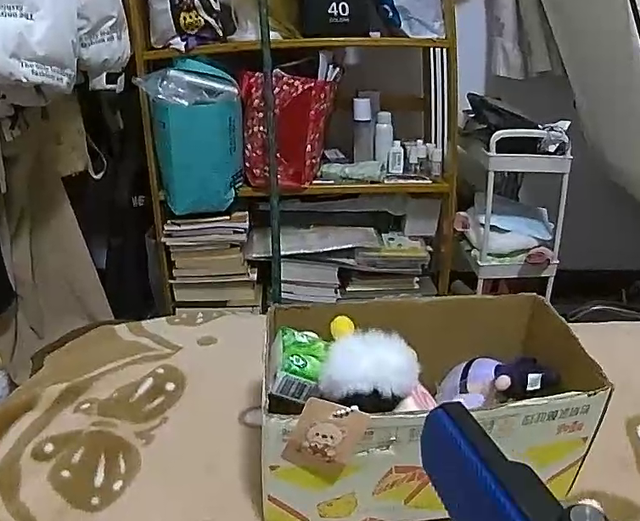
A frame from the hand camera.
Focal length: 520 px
Query: How far back from the lens is point x=263, y=302 in inches? Leave out the unit.
Result: 48.6
Query: depth of point x=116, y=280
Answer in inches. Leave out the unit.
Result: 47.6
Query: What depth would a depth sensor at the camera report for point x=357, y=167 in inches? Leave out the unit.
Result: 47.3
Query: Point x=270, y=352 — depth in inches? Leave out the unit.
Result: 14.5
